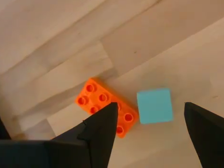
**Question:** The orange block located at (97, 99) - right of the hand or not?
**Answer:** no

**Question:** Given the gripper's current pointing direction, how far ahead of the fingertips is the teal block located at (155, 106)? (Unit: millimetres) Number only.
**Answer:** 31

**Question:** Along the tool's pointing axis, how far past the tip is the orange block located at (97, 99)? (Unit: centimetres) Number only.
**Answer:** 5

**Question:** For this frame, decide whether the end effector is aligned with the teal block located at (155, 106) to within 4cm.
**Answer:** yes

